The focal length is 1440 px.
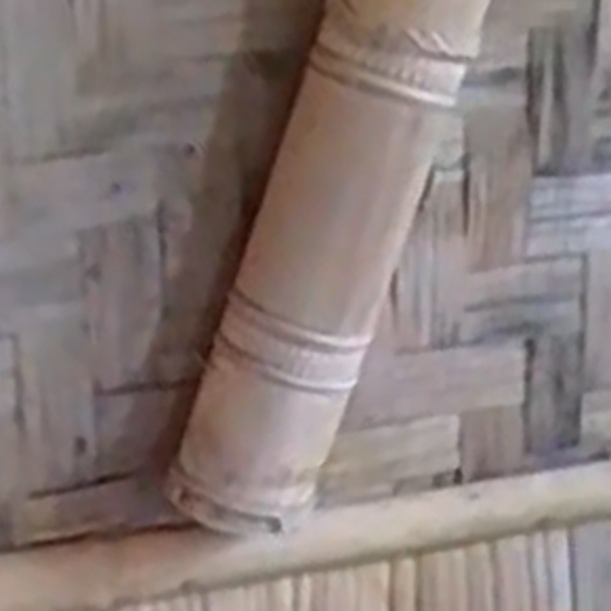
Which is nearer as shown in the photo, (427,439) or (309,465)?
(309,465)

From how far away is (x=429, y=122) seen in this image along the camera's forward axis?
2.313 ft

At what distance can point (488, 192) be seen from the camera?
81.8 cm

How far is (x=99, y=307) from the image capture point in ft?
2.535

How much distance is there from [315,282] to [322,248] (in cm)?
1.8

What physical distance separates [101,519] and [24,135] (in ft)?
0.721

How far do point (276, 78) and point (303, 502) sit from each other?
0.742 ft

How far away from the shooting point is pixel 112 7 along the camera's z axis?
722 millimetres

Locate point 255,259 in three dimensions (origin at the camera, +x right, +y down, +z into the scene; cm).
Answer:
(-2.5, -2.3, 72.9)

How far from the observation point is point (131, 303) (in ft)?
2.544

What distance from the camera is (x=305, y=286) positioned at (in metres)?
0.721

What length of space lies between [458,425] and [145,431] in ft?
0.616

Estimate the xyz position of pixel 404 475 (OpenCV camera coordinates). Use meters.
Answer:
(0.059, 0.101, 0.858)

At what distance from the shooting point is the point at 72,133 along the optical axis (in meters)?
0.740

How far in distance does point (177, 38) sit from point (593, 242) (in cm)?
27.8

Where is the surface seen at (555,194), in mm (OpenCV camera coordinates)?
(146, -65, 834)

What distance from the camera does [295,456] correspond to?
749 millimetres

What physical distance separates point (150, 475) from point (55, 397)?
71 mm

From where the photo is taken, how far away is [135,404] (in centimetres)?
79.5
